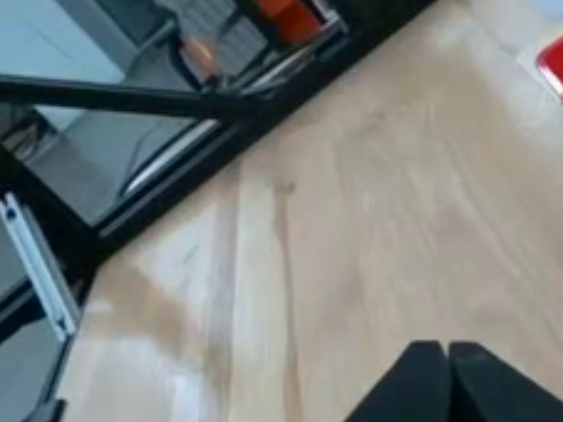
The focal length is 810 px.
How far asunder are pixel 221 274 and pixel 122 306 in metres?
0.135

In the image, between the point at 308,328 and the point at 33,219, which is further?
the point at 33,219

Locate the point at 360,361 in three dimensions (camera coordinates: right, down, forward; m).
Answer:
(0.039, 0.072, 0.383)

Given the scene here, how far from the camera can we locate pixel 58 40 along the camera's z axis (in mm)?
4753

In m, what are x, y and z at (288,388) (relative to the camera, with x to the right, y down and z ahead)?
(0.005, 0.091, 0.408)

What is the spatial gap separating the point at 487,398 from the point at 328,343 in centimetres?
33.5

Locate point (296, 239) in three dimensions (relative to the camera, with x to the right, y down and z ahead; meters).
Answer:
(0.011, 0.020, 0.538)

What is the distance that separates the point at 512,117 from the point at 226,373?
0.222 m

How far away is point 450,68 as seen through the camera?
22.55 inches

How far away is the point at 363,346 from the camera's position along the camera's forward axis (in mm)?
390

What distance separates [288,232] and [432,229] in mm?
150

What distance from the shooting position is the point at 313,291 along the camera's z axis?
1.526 feet

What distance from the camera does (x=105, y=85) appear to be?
2.470ft

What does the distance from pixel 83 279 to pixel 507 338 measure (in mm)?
567

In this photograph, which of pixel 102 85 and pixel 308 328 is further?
pixel 102 85

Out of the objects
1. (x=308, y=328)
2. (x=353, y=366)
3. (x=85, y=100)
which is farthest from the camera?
(x=85, y=100)

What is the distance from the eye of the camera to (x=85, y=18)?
4.781 m

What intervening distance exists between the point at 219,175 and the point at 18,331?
11.55 inches

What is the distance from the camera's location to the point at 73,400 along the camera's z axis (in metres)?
0.602

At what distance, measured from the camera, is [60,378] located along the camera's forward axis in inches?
25.85

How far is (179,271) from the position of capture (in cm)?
64.5

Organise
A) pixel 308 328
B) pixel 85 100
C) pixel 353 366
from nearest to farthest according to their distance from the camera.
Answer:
pixel 353 366 → pixel 308 328 → pixel 85 100
